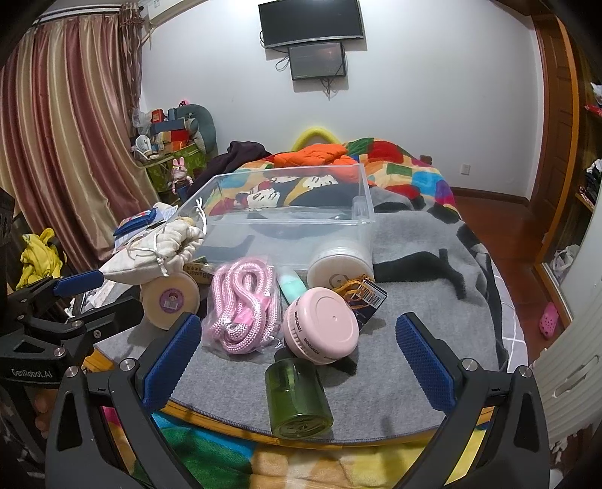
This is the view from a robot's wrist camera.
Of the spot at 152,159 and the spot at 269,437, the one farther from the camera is the spot at 152,159.
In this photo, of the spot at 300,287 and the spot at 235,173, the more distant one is the spot at 235,173.
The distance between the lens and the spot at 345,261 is 20.1 cm.
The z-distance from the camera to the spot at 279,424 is 11.2 cm.
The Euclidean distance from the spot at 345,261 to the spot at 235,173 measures 26.4 cm.
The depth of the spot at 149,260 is 17.8 cm.
